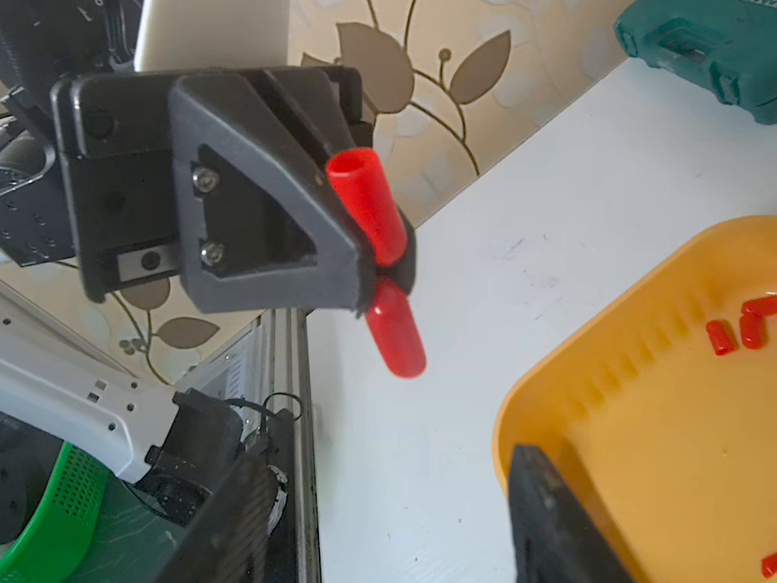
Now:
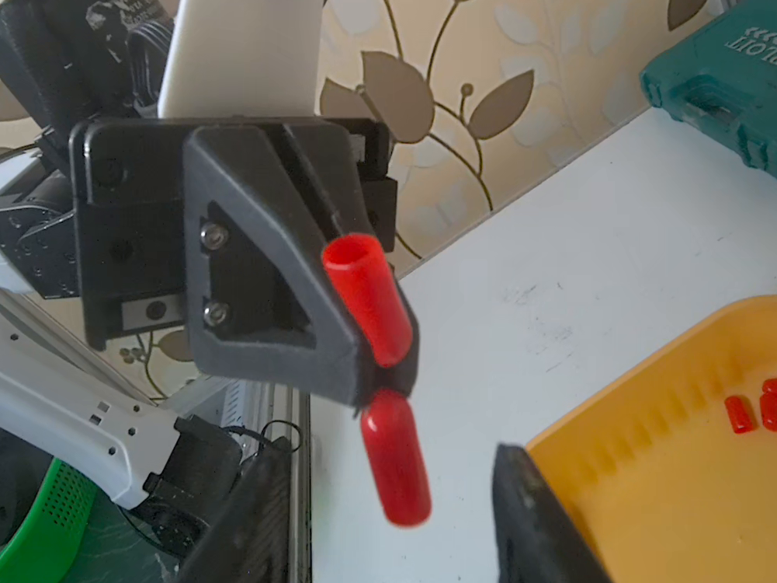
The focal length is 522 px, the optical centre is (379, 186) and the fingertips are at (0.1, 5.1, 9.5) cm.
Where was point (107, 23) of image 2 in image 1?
out of view
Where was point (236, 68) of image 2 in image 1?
[213, 17]
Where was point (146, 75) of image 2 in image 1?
[121, 30]
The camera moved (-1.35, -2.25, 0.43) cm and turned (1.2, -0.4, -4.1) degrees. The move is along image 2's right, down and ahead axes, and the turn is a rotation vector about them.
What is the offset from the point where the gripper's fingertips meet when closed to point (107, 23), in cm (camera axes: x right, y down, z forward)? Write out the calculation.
In image 1: out of view, so can't triangulate
Depth ≈ 22.1 cm
Right of the camera ≈ -11.6 cm
Down from the camera ≈ -6.4 cm
Offset = (right, down, depth) - fingertips = (-11.6, -6.4, 22.1) - (0.1, 5.1, 9.5) = (-11.7, -11.5, 12.6) cm
Would closing now pinch that exact spot? no
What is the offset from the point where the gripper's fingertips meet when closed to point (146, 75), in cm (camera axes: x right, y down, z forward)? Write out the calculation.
In image 1: (121, 30)
Lens distortion: small
Without the rotation = (121, 30) rotated by (-1.2, 0.4, 4.1) degrees = (138, 25)
Parallax in y = 25 - 75 = -50 px
Pixels from centre = 25 - 186 = -161 px
Depth = (focal length · move down - pixels from centre · move ahead) / parallax = (522 · (-2.25) - (-161) · 0.43) / (-50) = (-1174.5 - (-69.23)) / (-50) = -1105.27 / (-50) = 22.1 cm
Right of the camera ≈ -9.9 cm
Down from the camera ≈ -4.4 cm
Offset = (right, down, depth) - fingertips = (-9.9, -4.4, 22.1) - (0.1, 5.1, 9.5) = (-10.0, -9.5, 12.6) cm
Would closing now pinch that exact spot? no
